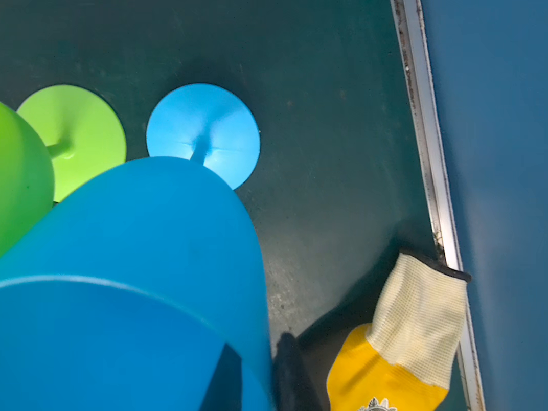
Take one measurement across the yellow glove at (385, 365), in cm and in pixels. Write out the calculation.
True size ≈ 8.3 cm
Edges: (343, 344), (445, 396)
Size in pixels = √((445 - 343)² + (396 - 344)²) = 114 px
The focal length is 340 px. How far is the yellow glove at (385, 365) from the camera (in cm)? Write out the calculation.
Depth = focal length · true size / size in pixels = 340 · 8.3 / 114 = 24.8 cm
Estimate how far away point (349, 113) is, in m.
0.245
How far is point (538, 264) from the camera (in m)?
0.246
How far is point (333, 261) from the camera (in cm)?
26.3
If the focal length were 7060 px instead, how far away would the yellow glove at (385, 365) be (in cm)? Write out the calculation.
Depth = focal length · true size / size in pixels = 7060 · 8.3 / 114 = 514.0 cm
